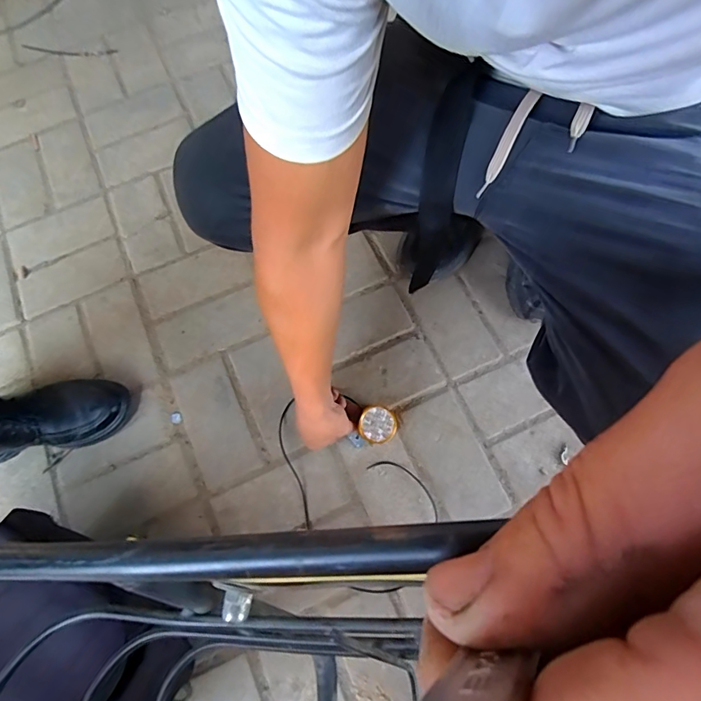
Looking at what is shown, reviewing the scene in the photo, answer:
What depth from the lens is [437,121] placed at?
0.391m

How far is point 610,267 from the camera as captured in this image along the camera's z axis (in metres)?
0.359

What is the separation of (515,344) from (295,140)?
520 millimetres

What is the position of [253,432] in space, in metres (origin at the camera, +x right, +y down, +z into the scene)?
(-0.149, 0.126, 0.671)

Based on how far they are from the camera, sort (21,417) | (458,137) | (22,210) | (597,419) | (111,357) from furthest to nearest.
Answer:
(22,210)
(111,357)
(21,417)
(458,137)
(597,419)

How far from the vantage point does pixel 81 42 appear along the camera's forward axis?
3.113ft

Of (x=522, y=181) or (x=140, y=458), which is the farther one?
(x=140, y=458)

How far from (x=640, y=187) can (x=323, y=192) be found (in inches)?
9.80

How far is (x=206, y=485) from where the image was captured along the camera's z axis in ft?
2.119

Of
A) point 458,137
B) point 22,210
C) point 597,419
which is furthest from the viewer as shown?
point 22,210

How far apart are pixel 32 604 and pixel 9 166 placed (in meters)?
0.792

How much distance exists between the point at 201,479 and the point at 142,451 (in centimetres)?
10.1

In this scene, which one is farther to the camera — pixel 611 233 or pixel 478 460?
pixel 478 460

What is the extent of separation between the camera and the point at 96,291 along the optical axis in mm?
753

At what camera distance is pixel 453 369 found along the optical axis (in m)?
0.683

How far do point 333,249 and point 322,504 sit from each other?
0.390 metres

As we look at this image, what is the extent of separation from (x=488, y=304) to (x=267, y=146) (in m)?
0.507

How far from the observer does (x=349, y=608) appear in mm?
587

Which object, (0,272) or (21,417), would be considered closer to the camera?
(21,417)

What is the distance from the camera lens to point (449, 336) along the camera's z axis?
69.9cm

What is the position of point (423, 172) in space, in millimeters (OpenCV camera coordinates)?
(66, -161, 398)

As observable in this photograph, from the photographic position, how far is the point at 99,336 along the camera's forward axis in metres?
0.724

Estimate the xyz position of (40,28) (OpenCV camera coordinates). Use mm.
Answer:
(-686, -712, 971)
